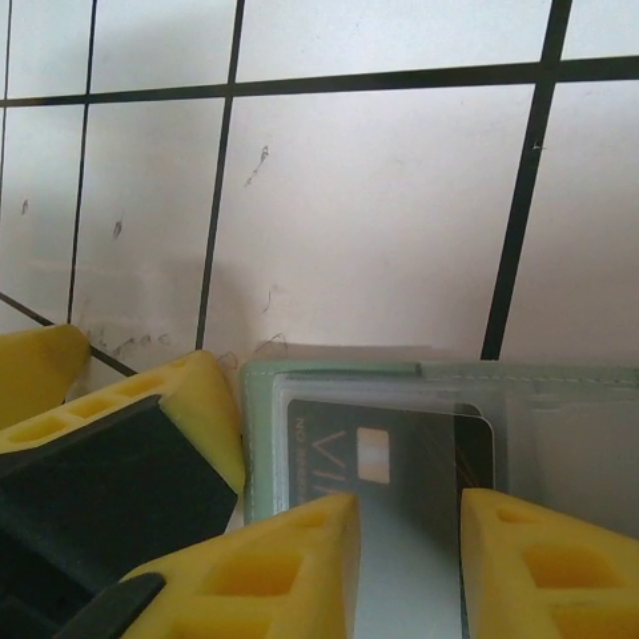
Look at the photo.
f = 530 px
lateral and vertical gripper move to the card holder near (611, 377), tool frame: 35 millimetres right and 24 millimetres up.
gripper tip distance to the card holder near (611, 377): 43 millimetres.
